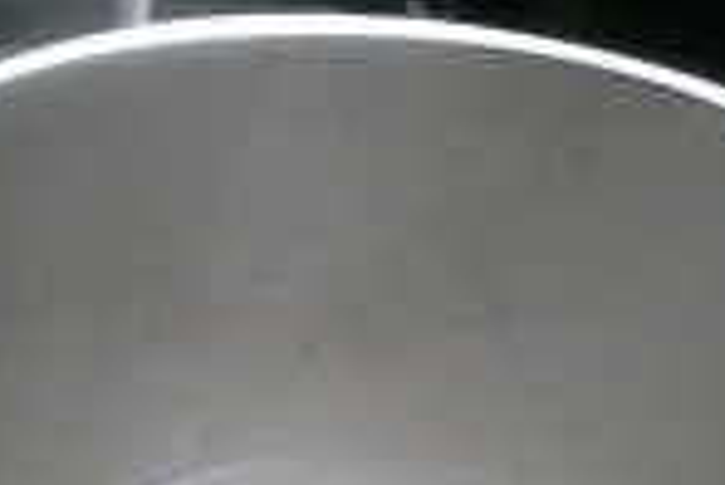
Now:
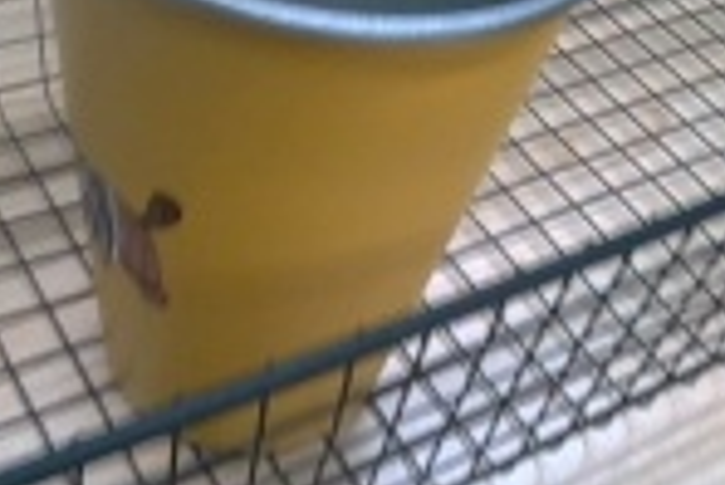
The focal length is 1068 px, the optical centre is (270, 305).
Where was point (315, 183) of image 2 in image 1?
out of view
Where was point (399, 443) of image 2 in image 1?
out of view
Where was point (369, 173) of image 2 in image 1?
out of view
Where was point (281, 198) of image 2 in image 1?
out of view
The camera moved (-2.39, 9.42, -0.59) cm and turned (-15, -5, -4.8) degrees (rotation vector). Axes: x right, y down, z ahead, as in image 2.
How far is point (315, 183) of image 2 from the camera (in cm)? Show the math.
Match in image 1: out of view, so can't triangulate
Estimated depth ~ 14.3 cm
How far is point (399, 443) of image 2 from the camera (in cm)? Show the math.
Match in image 1: out of view, so can't triangulate
Estimated depth ~ 22.2 cm
